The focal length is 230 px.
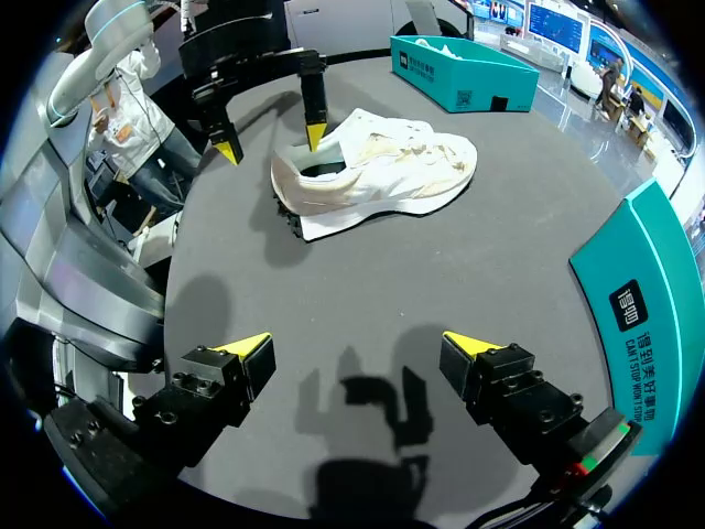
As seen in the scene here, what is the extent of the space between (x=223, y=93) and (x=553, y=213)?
474mm

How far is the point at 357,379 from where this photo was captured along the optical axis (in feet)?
0.700

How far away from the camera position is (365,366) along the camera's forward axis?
0.220 metres

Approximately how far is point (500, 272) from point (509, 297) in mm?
33

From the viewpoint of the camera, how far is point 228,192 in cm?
38.6

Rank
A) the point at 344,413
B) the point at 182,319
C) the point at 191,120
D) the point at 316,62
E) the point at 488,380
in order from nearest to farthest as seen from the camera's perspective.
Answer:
the point at 488,380, the point at 316,62, the point at 344,413, the point at 182,319, the point at 191,120

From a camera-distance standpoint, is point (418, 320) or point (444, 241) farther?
point (444, 241)

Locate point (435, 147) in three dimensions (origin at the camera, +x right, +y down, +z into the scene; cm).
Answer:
(9.7, -13.2, 25.7)

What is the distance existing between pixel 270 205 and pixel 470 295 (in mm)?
314

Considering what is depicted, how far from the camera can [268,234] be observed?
1.051 feet

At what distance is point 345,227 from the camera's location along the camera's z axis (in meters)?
0.301

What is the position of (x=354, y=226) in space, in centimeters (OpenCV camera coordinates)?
(-0.4, -3.6, 30.7)

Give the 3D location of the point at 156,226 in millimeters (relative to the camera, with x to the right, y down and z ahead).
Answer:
(-850, -114, 717)

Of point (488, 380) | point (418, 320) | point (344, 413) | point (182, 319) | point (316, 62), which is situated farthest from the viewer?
point (182, 319)

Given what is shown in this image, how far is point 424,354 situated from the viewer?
217 millimetres

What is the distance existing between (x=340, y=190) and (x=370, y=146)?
0.191 feet

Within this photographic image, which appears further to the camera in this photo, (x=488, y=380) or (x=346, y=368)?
(x=346, y=368)

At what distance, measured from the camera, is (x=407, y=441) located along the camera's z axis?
17.3cm

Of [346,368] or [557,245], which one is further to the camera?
[557,245]

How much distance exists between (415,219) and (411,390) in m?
0.208

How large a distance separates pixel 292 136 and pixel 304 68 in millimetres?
320

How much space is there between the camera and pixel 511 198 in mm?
299

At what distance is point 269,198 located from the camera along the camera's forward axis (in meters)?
0.357
